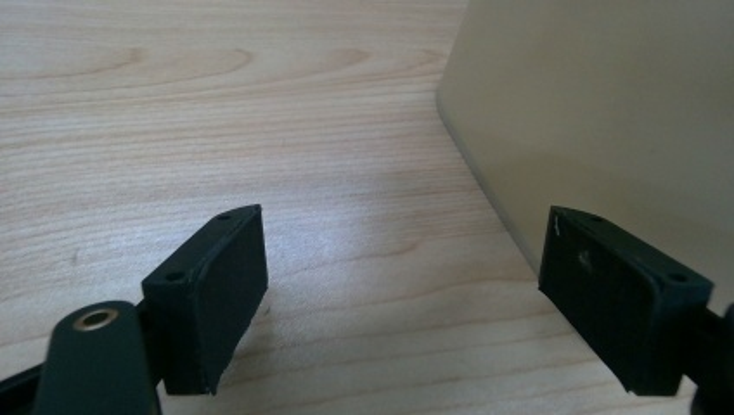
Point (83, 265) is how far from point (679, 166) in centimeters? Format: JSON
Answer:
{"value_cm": 14.9}
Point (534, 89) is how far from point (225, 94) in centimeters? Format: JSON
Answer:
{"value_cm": 11.0}
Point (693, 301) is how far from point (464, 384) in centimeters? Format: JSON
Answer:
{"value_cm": 6.7}
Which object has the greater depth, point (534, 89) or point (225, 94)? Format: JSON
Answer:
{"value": "point (225, 94)"}
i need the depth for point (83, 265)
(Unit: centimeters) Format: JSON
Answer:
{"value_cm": 10.8}
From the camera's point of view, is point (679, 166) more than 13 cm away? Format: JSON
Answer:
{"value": false}
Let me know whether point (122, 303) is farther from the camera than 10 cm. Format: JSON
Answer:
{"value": false}
